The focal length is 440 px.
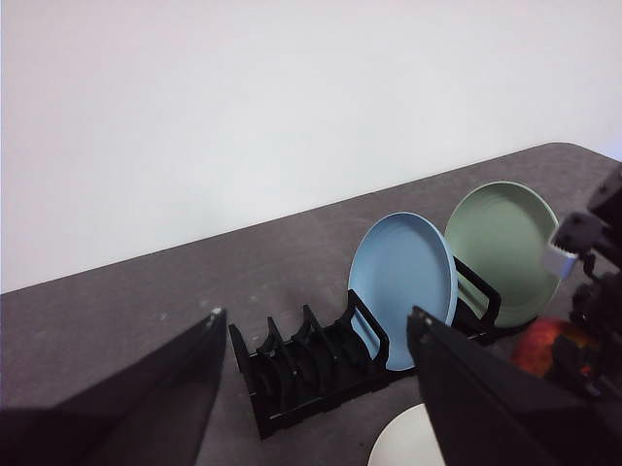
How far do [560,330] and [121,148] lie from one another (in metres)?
0.699

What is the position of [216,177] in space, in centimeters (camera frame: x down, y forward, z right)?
(-10.9, 84.6, -19.6)

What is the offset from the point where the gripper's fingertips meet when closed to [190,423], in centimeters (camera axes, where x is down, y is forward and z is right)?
(1.7, -3.0, -3.0)

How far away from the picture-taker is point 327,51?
0.807 metres

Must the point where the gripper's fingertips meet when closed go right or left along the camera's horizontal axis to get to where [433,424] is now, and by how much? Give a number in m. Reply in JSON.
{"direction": "right", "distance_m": 0.030}

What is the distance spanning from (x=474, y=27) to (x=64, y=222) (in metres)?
0.860

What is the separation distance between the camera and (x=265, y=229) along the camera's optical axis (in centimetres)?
90.2

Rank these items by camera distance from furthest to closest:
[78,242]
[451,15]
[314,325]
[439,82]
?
[439,82], [451,15], [78,242], [314,325]

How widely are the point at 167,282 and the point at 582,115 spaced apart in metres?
1.060

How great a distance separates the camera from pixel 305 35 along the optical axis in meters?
0.778

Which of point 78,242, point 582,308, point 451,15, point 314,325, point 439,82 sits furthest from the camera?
point 439,82

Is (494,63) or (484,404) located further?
(494,63)

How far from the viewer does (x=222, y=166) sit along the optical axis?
840 millimetres

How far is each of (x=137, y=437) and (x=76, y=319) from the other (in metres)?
0.737

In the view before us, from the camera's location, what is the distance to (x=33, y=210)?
29.51 inches

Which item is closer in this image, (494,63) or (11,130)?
(11,130)

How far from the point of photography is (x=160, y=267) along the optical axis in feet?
2.692

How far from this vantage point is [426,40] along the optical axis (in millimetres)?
864

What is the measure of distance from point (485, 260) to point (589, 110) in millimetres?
736

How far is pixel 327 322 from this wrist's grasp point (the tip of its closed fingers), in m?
0.548

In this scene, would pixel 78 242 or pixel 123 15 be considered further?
pixel 78 242

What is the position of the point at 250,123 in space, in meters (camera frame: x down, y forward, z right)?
(-0.205, 0.820, -0.127)

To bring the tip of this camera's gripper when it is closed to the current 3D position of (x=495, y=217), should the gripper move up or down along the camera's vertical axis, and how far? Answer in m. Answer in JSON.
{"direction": "up", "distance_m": 0.049}

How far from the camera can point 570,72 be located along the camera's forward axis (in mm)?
1030

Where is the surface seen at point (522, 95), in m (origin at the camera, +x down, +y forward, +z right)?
(-0.317, 1.016, 0.466)

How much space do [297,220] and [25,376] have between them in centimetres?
52.7

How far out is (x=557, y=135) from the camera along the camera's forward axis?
1.118 metres
